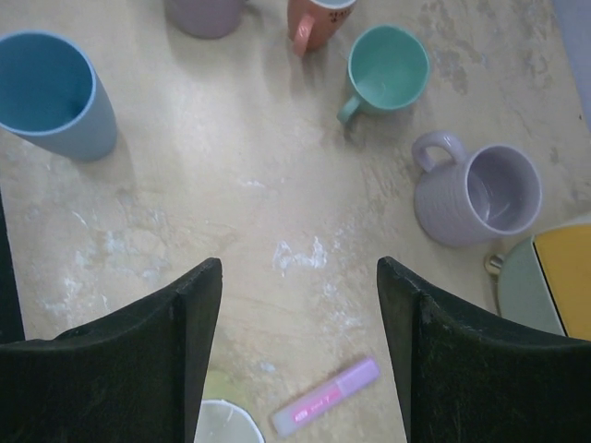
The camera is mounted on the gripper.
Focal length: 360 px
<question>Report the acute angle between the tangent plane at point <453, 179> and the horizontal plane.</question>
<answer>Approx. 86 degrees.</answer>
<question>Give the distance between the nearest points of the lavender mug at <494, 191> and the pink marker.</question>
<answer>Approx. 14.7 cm.</answer>
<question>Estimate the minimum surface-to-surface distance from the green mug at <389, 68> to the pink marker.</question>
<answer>Approx. 24.1 cm.</answer>
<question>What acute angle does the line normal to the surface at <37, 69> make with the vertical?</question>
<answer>Approx. 79 degrees.</answer>
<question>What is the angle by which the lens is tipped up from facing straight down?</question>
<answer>Approx. 14 degrees.</answer>
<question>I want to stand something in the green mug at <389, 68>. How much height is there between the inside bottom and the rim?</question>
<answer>Approx. 4.9 cm.</answer>
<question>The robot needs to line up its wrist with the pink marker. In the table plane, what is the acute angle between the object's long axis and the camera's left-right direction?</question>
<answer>Approx. 28 degrees.</answer>
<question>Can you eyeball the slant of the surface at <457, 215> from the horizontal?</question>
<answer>Approx. 86 degrees.</answer>
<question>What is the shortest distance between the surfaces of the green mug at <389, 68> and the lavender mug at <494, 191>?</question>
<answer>Approx. 3.6 cm.</answer>
